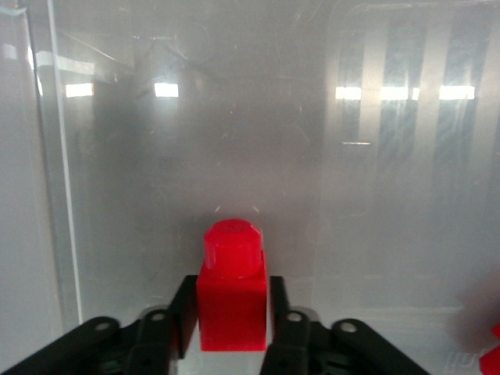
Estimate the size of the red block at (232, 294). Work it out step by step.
Physical size ≈ 5.8 cm
Endpoints: (232, 219), (232, 351)
Size in pixels = 351 - 219 = 132 px
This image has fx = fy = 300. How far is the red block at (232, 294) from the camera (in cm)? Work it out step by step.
Depth = focal length · physical size / size in pixels = 300 · 5.8 / 132 = 13.2 cm
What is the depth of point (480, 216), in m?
0.157
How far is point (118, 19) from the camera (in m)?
0.135
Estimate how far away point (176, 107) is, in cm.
14.4
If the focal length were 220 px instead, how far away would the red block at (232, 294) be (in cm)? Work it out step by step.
Depth = focal length · physical size / size in pixels = 220 · 5.8 / 132 = 9.7 cm
